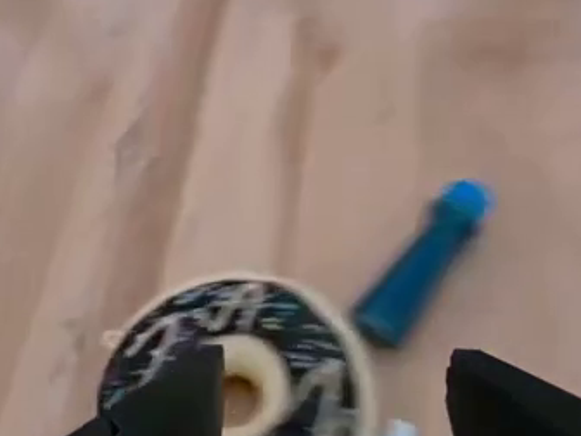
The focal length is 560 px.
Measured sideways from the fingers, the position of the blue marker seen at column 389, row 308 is 0.9 inches right.
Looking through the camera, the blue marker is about 6.7 inches away.
